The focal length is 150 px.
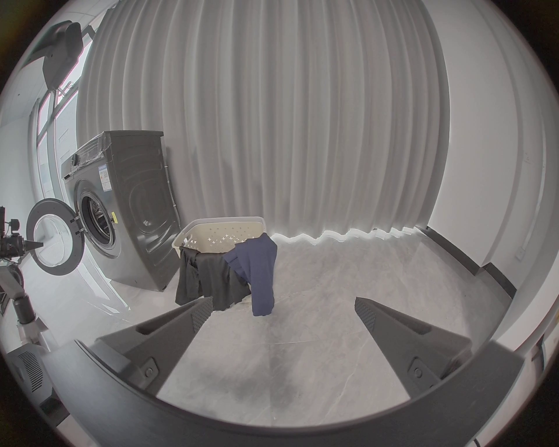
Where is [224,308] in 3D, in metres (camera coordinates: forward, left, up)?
(0.609, 0.251, -0.385)

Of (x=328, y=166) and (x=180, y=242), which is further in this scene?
(x=328, y=166)

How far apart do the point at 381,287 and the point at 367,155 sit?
88.5 cm

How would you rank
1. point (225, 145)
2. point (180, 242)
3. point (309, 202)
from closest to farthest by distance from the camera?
point (180, 242) → point (225, 145) → point (309, 202)

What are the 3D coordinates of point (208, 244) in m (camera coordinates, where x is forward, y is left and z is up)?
(0.799, 0.396, -0.118)

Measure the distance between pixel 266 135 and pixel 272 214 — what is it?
53.8cm

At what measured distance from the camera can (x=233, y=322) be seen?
0.601 meters

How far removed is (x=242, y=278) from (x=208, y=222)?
0.366 m

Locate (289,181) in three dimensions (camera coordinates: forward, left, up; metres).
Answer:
(1.009, -0.066, 0.285)

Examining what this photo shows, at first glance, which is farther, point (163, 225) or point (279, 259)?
point (279, 259)

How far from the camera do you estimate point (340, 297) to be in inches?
28.19

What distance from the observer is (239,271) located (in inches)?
21.18

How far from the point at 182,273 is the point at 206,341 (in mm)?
313

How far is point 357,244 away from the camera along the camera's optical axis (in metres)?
1.146

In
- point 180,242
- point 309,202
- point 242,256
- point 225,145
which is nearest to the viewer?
point 242,256

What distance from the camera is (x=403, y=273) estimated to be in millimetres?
808

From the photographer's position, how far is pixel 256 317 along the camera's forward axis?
2.060 ft

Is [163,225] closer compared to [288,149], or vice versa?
[163,225]

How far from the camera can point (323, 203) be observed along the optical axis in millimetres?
1057

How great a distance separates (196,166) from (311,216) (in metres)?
0.910

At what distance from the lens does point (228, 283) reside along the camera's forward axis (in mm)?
554

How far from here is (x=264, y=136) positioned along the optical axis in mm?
842

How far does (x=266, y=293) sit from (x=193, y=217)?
895 millimetres
